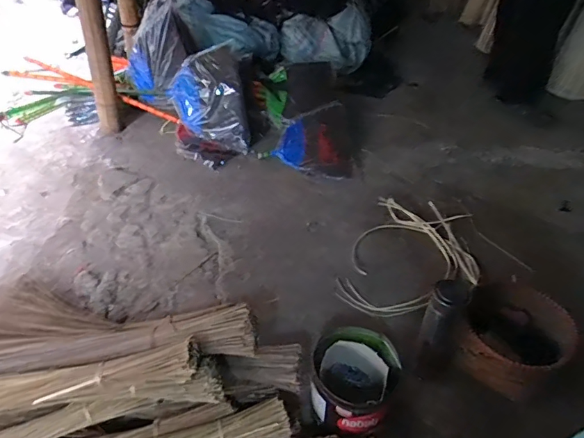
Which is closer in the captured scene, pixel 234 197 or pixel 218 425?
pixel 218 425

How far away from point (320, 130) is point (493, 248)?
0.71m

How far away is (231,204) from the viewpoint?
4.488 ft

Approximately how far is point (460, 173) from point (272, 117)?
711 millimetres

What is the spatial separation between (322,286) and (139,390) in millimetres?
500

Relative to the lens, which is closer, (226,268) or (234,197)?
(226,268)

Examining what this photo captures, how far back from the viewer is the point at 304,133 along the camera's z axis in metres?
1.58

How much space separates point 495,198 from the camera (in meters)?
1.37

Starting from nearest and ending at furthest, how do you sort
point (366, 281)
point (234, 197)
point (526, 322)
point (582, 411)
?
point (582, 411)
point (526, 322)
point (366, 281)
point (234, 197)

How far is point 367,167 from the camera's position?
1.58 metres

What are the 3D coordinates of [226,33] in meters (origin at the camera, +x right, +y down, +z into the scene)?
(-0.291, -0.833, 2.016)

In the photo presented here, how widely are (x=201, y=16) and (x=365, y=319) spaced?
164.0 centimetres

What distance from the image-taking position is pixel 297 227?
1.32 m

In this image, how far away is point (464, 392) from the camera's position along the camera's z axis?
0.87m

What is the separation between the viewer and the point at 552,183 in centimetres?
150.2

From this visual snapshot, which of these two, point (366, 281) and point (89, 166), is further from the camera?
point (89, 166)

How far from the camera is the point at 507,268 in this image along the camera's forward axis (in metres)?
1.16

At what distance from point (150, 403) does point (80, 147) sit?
1.96 meters

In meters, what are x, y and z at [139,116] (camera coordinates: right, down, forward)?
(-0.610, -0.410, 1.795)

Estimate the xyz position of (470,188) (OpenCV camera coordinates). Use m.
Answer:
(0.552, -0.096, 1.406)

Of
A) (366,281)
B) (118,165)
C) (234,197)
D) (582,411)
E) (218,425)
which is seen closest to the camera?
(218,425)

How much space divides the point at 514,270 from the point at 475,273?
0.312 feet

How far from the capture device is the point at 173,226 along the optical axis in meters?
1.29
